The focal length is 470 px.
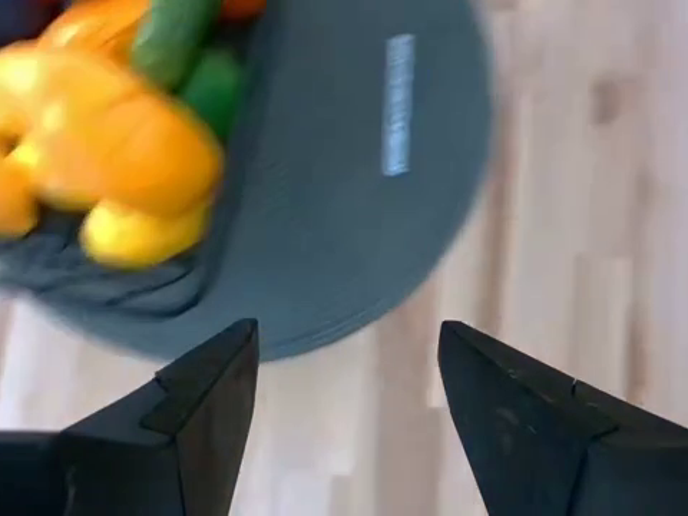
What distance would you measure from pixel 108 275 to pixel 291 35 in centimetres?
19.8

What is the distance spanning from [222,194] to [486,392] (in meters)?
0.241

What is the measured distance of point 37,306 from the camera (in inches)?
10.64

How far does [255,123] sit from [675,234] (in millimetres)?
297

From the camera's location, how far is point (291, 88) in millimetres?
307

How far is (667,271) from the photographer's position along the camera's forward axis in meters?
0.329

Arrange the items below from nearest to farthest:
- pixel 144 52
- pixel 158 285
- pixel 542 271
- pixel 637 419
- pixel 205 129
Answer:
pixel 637 419
pixel 144 52
pixel 205 129
pixel 158 285
pixel 542 271

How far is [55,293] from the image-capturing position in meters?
0.273

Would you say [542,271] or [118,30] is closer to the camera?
[118,30]

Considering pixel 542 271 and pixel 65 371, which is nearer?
pixel 65 371

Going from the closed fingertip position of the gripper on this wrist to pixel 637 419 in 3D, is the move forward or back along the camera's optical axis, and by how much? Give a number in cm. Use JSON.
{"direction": "back", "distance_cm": 4.4}

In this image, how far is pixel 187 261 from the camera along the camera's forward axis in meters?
0.285

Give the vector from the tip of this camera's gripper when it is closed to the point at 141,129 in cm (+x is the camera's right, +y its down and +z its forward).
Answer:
(-9.7, -7.9, 9.8)

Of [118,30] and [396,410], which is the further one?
[396,410]

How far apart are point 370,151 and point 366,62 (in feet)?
0.204

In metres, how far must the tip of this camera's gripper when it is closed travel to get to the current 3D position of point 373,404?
0.197

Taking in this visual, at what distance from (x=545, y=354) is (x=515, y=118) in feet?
0.528

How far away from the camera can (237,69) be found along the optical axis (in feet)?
0.878

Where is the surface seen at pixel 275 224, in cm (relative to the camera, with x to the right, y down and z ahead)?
(-4.4, -2.2, 29.6)

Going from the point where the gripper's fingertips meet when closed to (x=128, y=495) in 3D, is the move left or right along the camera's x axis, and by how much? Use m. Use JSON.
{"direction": "left", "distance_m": 0.024}

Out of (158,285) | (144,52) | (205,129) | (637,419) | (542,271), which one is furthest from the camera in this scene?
(542,271)

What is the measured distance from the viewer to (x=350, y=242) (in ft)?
0.987

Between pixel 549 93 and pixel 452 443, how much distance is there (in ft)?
0.807

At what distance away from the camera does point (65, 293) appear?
0.897 feet

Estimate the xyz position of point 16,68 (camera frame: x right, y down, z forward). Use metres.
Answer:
(-0.150, -0.087, 0.203)

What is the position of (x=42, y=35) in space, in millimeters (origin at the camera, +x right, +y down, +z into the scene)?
(-167, -123, 245)

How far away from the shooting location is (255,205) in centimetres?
29.6
